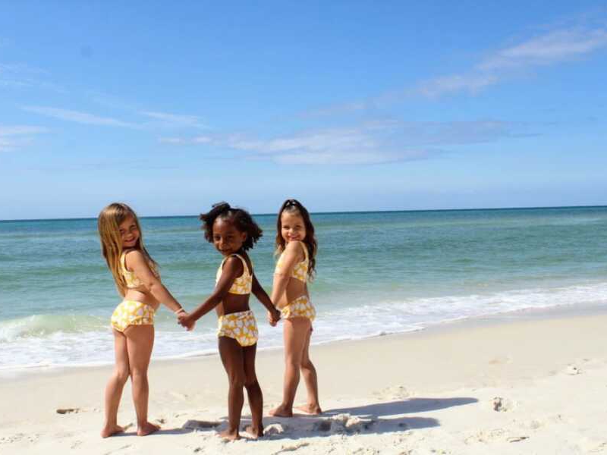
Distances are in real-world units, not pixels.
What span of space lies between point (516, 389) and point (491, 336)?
95.7 inches

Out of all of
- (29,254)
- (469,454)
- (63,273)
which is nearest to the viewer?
(469,454)

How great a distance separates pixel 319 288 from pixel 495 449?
8498mm

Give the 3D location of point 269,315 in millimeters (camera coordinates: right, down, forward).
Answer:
(-226, 591, 3737)

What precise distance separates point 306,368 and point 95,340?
4.30m

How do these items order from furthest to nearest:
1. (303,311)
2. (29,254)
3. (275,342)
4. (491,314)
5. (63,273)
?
(29,254), (63,273), (491,314), (275,342), (303,311)

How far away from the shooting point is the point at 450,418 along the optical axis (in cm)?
395

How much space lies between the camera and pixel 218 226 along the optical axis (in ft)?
11.4

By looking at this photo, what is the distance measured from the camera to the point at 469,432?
3.65 meters

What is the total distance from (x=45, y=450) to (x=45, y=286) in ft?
33.4

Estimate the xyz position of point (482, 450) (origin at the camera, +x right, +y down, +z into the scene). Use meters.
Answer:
(1.07, 1.33, 3.36)

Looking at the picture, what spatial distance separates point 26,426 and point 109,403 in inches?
39.2

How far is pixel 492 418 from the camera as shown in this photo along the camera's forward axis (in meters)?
3.90

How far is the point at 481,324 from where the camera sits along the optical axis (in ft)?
26.0

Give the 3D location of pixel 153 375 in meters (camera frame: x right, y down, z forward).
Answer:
(-1.47, 1.46, 5.47)

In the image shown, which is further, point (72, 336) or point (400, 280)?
point (400, 280)

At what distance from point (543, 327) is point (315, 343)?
10.3 ft

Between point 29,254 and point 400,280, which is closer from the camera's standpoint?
point 400,280

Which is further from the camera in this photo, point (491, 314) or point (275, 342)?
point (491, 314)

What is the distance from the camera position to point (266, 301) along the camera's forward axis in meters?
3.68

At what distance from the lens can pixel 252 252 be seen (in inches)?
901

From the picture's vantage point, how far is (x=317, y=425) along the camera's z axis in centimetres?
377

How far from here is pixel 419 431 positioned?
370 cm
